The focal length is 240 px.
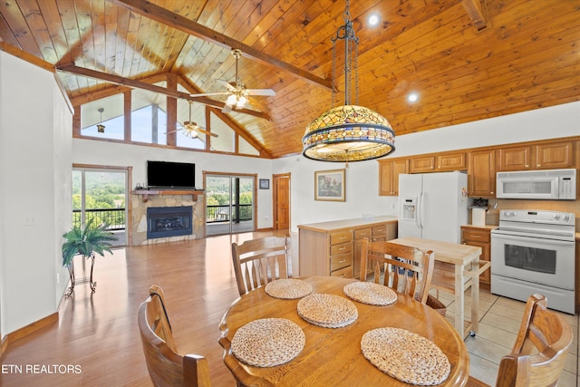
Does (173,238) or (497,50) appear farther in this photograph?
(173,238)

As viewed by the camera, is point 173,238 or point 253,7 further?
point 173,238

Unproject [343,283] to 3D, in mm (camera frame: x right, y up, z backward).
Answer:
(380, -632, -1677)

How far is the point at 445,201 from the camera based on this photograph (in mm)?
3695

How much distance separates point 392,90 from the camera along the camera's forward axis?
4.10 meters

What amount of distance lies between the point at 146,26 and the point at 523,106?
5.93 meters

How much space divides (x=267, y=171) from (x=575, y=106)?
7.16 meters

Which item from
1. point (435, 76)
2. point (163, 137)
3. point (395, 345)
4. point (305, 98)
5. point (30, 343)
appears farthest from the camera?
point (163, 137)

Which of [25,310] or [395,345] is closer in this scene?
[395,345]

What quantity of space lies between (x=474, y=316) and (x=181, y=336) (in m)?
2.89

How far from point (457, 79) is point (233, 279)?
4.54m

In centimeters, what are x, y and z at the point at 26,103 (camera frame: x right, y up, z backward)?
(-259, 88, -234)

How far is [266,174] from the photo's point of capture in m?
8.62

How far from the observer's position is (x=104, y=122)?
19.2ft

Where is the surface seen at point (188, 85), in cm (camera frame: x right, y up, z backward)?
(-284, 301, -663)

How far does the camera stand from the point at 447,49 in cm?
318

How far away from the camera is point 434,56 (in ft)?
10.9

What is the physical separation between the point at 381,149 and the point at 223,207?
285 inches

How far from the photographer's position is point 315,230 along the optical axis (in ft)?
11.2

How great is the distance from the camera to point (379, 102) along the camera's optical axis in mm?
4523

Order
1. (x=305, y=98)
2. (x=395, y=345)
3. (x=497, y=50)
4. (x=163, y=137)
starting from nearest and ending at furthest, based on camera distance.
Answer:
(x=395, y=345)
(x=497, y=50)
(x=305, y=98)
(x=163, y=137)

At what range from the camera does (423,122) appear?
14.9 ft

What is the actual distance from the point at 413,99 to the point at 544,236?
265 cm
